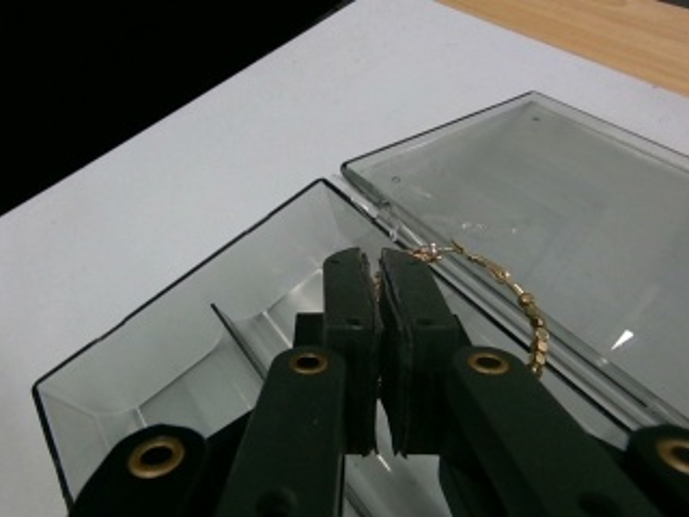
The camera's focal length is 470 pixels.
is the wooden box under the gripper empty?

It's clear plastic, not wood.

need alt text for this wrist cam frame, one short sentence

A black two-fingered gripper holds a piece of jewelry over an open container on a white surface.

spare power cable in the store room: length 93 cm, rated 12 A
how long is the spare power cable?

The spare power cable is 93 cm long.

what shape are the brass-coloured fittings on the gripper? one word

Round

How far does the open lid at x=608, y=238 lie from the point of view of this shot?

184 mm

